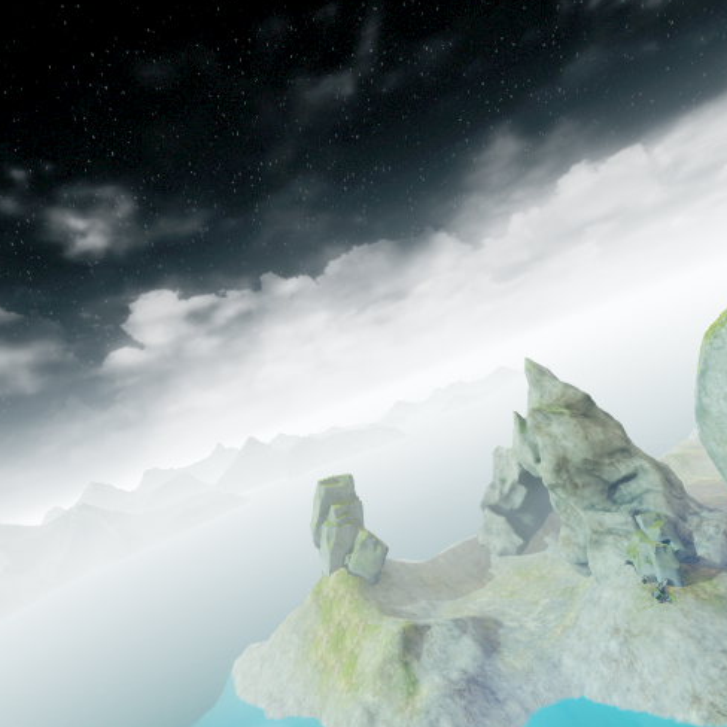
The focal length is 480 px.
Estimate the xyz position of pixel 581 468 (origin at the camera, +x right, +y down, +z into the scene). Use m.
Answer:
(29.09, 14.13, 66.66)

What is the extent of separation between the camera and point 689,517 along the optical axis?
6116 centimetres

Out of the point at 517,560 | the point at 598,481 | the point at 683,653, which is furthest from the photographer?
the point at 517,560

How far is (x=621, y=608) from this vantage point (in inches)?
2163

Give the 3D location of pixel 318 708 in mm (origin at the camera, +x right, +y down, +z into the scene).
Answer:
(-6318, 46106, 64746)

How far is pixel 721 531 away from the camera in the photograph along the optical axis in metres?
58.1

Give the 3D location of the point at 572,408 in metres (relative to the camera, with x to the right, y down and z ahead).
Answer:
(29.09, 6.37, 69.20)

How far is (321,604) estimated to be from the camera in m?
76.3

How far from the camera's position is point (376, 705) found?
183 feet

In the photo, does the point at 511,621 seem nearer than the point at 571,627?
No

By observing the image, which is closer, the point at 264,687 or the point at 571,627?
the point at 571,627

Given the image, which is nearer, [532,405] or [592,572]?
[592,572]

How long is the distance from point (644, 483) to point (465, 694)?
34.4 meters

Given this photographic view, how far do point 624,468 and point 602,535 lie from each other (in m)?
9.74

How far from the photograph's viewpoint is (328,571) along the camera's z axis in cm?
7900

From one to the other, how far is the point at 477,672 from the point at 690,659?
69.6 ft

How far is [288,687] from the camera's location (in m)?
70.7

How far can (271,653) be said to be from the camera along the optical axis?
7738cm

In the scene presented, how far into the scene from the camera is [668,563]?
180 ft

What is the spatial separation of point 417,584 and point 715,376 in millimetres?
83566

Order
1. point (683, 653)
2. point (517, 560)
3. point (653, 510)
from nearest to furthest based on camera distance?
point (683, 653) → point (653, 510) → point (517, 560)

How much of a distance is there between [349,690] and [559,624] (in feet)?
89.0

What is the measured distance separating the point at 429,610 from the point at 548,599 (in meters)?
16.9
